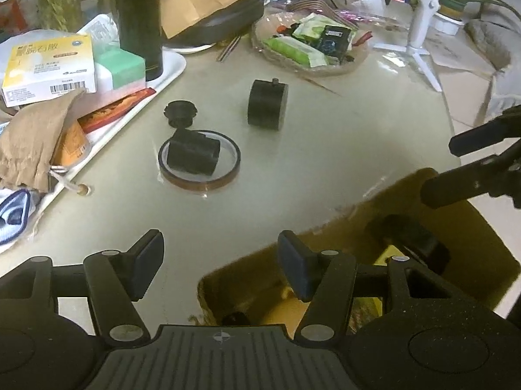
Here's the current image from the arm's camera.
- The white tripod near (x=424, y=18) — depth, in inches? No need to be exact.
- 20in
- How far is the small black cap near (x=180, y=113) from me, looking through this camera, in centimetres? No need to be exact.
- 38cm
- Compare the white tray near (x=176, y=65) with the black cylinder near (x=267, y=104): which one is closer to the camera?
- The black cylinder
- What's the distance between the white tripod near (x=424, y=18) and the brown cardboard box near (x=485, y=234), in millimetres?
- 495mm
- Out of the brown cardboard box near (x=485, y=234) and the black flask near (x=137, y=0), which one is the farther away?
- The black flask
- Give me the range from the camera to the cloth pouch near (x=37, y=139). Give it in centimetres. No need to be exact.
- 27cm
